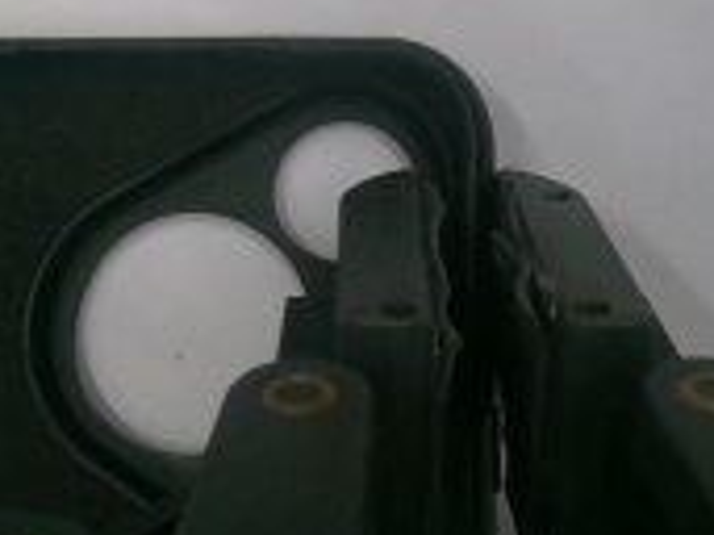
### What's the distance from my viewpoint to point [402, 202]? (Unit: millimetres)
91 mm

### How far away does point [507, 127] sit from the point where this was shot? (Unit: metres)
0.115 m

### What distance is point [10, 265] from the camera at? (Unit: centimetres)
11.7 cm

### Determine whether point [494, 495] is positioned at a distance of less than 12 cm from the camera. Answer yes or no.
yes

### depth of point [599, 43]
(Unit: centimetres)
11.7 cm

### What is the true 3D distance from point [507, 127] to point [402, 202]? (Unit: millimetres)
31 mm

